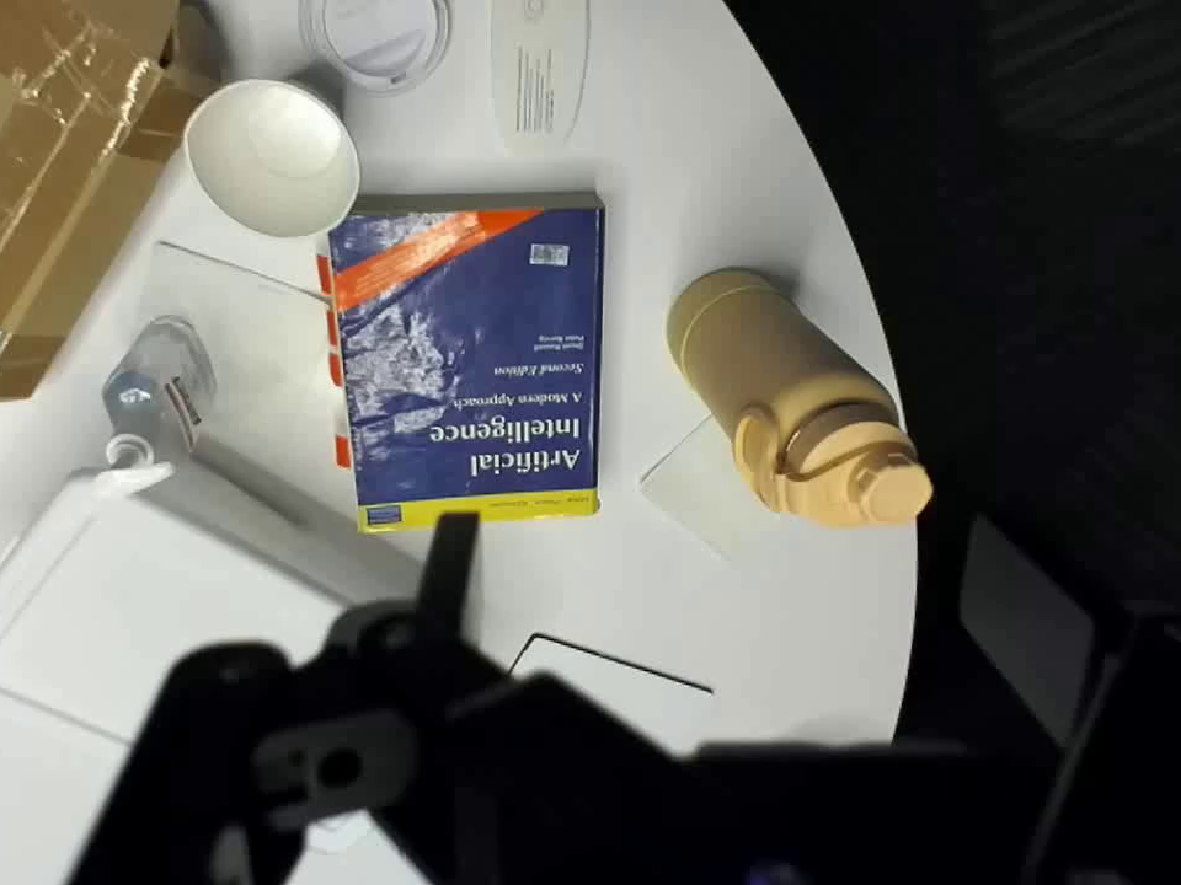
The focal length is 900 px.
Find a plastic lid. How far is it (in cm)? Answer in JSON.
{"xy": [381, 38], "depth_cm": 56.0}
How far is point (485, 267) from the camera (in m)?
0.60
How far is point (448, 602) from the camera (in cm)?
12.6
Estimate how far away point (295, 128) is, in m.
0.56
